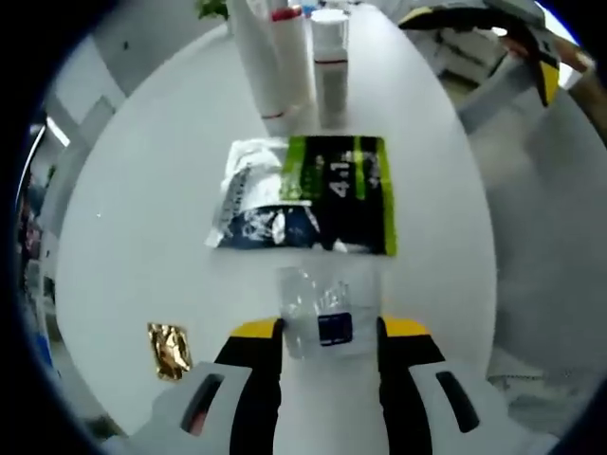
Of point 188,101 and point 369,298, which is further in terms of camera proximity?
point 188,101

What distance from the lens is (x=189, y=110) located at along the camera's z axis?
9.43 inches

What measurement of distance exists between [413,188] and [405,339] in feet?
0.443

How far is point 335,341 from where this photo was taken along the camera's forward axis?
123mm

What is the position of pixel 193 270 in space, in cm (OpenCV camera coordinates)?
(-11.9, 3.4, 15.5)

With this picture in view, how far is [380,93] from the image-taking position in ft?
0.704

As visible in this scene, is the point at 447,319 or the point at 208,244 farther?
the point at 208,244

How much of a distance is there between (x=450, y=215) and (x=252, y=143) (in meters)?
0.212

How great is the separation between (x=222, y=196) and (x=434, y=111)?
0.279 metres

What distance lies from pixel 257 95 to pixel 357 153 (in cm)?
10.7

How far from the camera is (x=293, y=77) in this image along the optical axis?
0.150 m

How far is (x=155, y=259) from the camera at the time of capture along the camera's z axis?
0.160 meters

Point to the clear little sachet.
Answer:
(323,314)

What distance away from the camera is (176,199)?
181 mm

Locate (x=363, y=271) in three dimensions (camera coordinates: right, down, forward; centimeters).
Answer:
(3.1, 2.9, 14.8)

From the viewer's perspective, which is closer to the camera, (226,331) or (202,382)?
(202,382)

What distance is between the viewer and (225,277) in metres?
0.152

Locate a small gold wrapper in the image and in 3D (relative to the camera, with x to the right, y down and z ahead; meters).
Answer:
(170,348), at (-0.151, 0.114, 0.131)

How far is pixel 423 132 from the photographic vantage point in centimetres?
19.0
